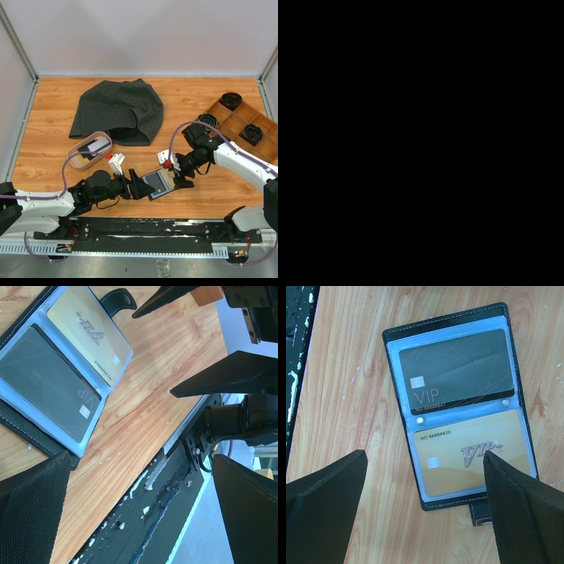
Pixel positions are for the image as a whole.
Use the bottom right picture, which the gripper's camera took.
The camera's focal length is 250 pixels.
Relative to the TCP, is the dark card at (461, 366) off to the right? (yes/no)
Yes
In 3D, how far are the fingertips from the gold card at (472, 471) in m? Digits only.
0.067
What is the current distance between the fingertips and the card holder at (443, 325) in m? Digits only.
0.111
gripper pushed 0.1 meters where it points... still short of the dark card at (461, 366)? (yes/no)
No
